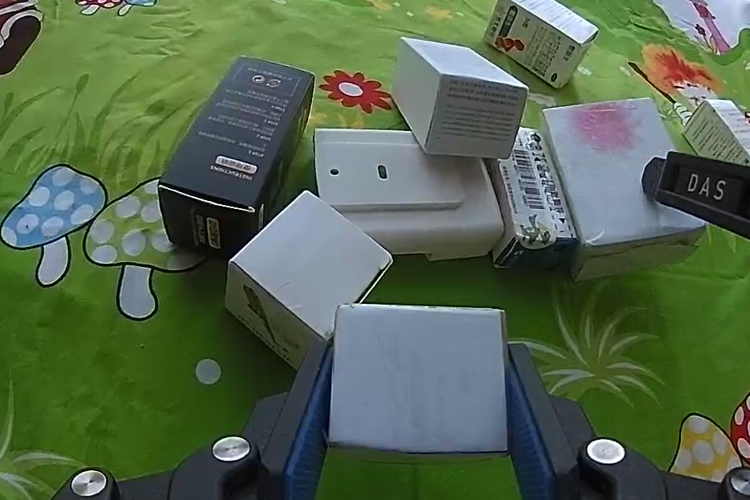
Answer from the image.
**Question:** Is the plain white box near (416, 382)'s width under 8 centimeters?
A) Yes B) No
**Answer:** A)

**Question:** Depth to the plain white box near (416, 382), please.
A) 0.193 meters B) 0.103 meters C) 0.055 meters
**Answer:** B)

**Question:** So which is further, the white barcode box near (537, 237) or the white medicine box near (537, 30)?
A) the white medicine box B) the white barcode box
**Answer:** A)

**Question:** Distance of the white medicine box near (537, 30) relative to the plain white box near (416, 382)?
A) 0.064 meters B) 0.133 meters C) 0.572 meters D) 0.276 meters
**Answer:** D)

